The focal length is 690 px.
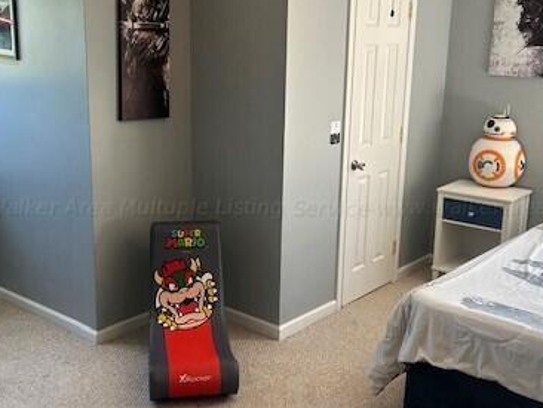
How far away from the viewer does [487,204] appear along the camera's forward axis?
4.49 metres

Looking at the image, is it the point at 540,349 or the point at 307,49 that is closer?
the point at 540,349

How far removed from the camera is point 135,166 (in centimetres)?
388

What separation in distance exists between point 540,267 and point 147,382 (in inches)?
81.4

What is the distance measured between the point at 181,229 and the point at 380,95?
1.52 meters

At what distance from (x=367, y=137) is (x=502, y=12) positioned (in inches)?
52.4

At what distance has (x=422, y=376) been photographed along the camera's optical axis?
302cm

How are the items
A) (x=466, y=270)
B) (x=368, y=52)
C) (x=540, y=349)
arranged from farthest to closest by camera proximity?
(x=368, y=52) > (x=466, y=270) > (x=540, y=349)

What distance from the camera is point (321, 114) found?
390 centimetres

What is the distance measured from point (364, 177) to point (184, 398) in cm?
182

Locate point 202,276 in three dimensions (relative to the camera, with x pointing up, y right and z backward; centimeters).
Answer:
(-40, -37, -376)

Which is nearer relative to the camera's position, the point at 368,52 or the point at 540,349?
the point at 540,349

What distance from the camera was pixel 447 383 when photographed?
293 cm

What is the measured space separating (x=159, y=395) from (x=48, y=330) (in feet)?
3.76

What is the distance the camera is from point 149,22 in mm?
3746

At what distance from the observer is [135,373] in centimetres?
358

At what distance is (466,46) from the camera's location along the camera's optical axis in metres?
4.83

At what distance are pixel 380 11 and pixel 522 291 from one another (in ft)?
6.37

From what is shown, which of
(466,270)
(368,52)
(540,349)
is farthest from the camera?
(368,52)

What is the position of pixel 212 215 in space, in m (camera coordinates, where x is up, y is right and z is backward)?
(-0.07, -0.35, -4.16)

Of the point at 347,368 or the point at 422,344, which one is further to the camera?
the point at 347,368

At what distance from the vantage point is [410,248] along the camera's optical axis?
5036 mm

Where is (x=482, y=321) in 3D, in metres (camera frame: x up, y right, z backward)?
(-0.48, 0.86, -2.79)
